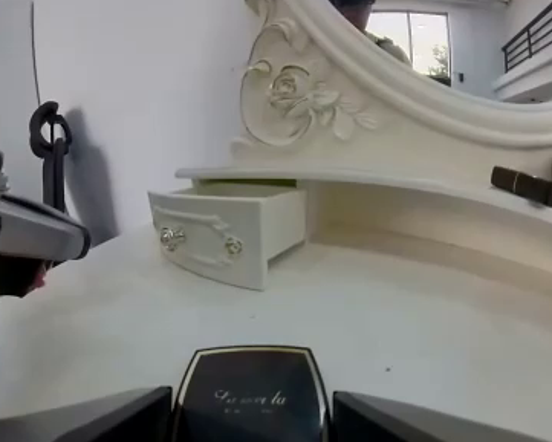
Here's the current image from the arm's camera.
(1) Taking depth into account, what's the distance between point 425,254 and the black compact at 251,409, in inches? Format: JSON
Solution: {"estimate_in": 10.4}
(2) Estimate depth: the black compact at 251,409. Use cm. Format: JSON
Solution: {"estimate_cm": 7.2}
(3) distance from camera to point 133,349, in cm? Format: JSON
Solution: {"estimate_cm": 12.2}
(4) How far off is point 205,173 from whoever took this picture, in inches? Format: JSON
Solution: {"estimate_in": 10.6}
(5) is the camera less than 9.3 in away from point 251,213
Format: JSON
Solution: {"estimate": true}
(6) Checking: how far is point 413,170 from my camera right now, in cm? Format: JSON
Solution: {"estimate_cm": 28.6}
